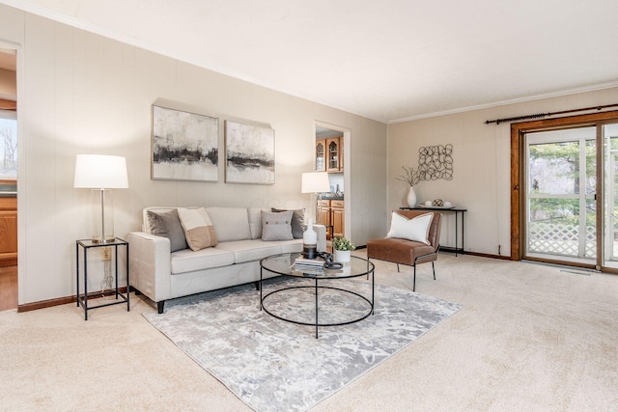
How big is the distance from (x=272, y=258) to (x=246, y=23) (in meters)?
2.08

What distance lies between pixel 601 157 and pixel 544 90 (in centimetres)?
116

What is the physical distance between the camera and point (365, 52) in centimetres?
347

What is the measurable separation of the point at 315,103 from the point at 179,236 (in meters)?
3.08

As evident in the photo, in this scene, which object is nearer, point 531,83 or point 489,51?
point 489,51

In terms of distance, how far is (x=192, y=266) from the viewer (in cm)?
284

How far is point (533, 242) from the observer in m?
5.30

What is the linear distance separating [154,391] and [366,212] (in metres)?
4.87

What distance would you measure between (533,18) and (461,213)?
3475 millimetres

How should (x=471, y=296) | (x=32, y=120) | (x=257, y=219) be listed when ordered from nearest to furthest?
(x=32, y=120), (x=471, y=296), (x=257, y=219)

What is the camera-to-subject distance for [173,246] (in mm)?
3051

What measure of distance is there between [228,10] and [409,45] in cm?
176

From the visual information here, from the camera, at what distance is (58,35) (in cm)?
286

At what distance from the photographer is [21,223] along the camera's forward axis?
2.72 metres

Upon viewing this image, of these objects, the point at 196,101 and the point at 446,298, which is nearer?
the point at 446,298

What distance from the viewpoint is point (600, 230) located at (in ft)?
14.4

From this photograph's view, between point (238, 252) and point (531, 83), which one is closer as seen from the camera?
point (238, 252)

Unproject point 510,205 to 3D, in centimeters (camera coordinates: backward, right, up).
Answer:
(-514, 311, 1)

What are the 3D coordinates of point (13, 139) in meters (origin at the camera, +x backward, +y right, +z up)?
(-4.49, -4.00, 0.90)

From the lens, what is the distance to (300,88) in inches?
182

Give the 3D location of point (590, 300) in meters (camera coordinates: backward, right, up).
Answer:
(-3.17, 2.69, -0.90)

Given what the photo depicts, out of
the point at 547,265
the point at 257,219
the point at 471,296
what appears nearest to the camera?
the point at 471,296

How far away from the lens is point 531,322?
2609mm
